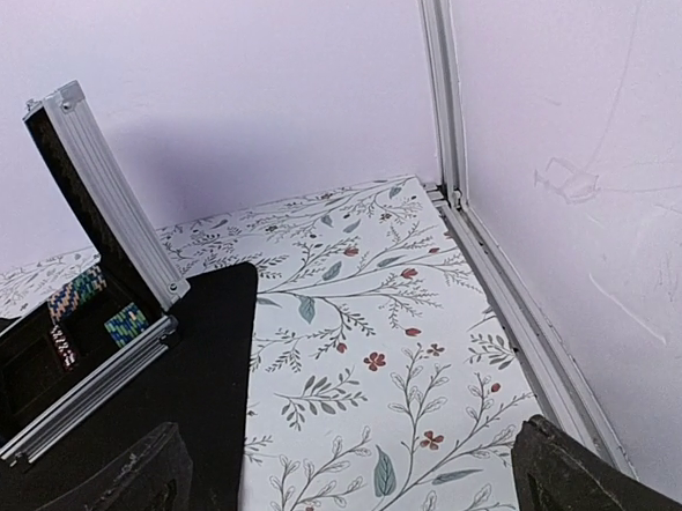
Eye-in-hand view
1. distance camera the open silver case at (79, 305)
38.6 cm
2. Who's closer to the camera, point (456, 171) or point (402, 2)?
Point (402, 2)
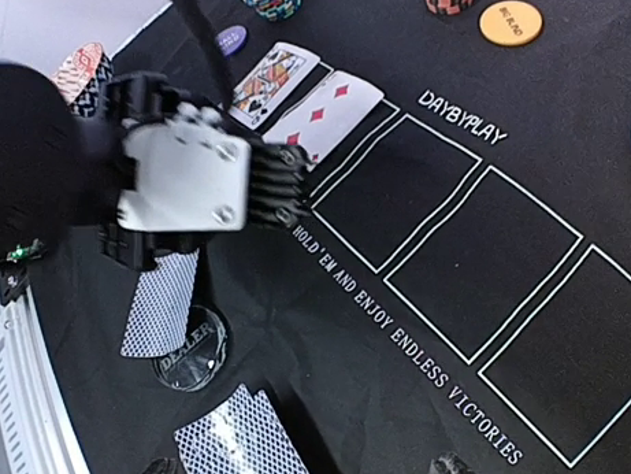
3. distance camera point (385, 176)
29.7 cm
4. Who's closer to the camera, point (323, 418) or point (565, 360)?
Point (565, 360)
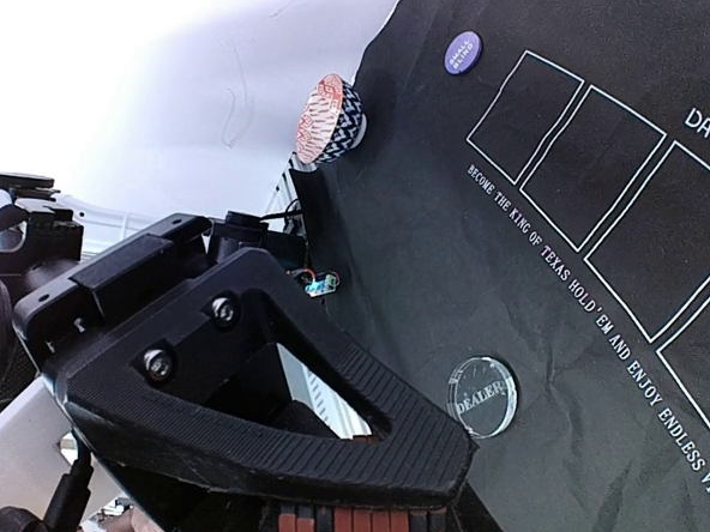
5. distance camera the purple disc at (462, 50)
34.4 cm
6. Who's closer to the camera, point (441, 225) or point (338, 187)?
Point (441, 225)
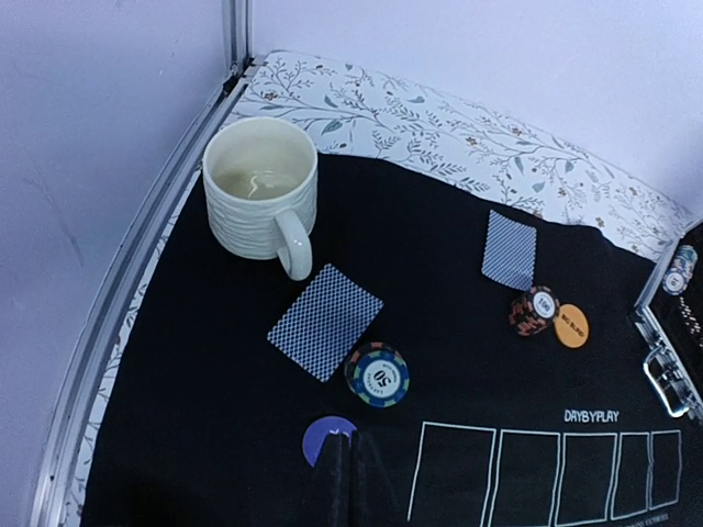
7. distance camera the orange disc at (570, 325)
34.8 cm
8. Who's closer to the camera, point (353, 74) or point (31, 165)?
Point (31, 165)
